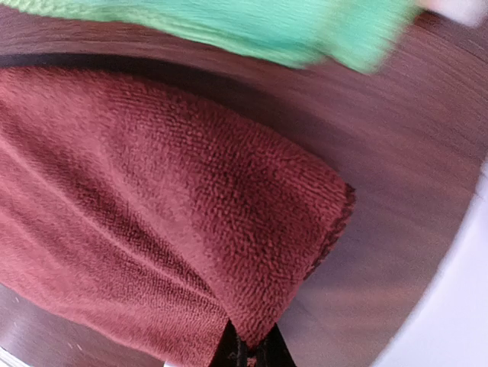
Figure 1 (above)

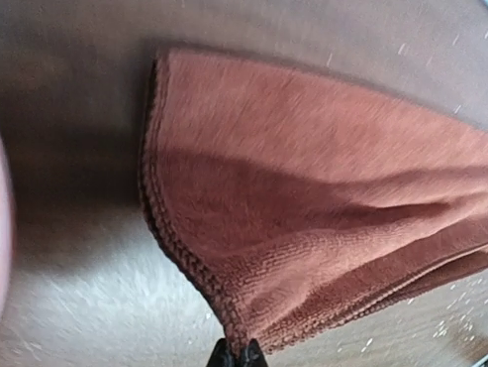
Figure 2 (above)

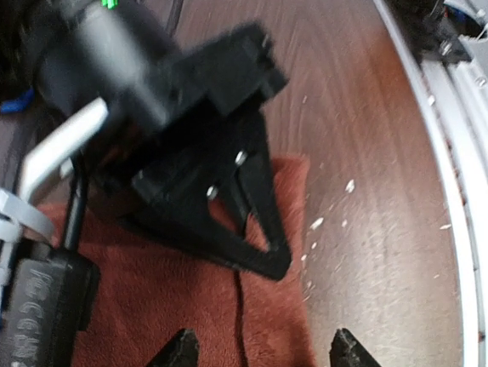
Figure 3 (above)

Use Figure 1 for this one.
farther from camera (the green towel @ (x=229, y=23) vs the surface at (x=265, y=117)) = the surface at (x=265, y=117)
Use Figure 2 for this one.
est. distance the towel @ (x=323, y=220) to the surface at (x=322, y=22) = 10.7 centimeters
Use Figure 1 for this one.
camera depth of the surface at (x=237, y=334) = 7.1 centimeters
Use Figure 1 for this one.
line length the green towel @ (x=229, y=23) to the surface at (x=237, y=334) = 9.0 centimeters
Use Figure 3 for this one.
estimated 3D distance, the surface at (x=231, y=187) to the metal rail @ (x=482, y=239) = 16.4 centimeters
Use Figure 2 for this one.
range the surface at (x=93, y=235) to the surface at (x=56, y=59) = 7.5 centimeters
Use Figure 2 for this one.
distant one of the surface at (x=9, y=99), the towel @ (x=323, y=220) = the towel @ (x=323, y=220)
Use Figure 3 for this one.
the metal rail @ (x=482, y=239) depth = 13.8 centimeters
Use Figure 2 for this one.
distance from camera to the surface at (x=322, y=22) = 16.4 centimeters
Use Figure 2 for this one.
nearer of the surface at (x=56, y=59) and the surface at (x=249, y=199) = the surface at (x=56, y=59)
